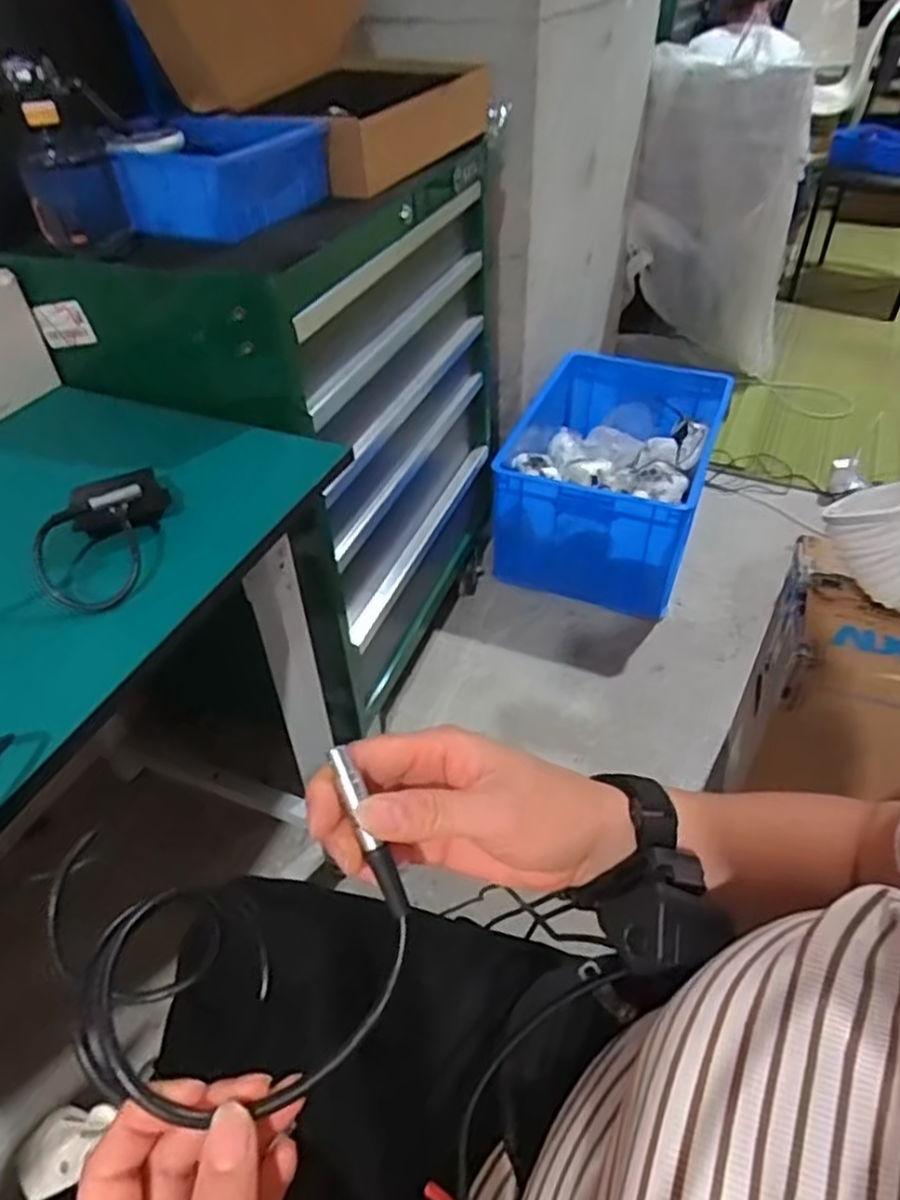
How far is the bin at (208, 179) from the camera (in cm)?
85.5
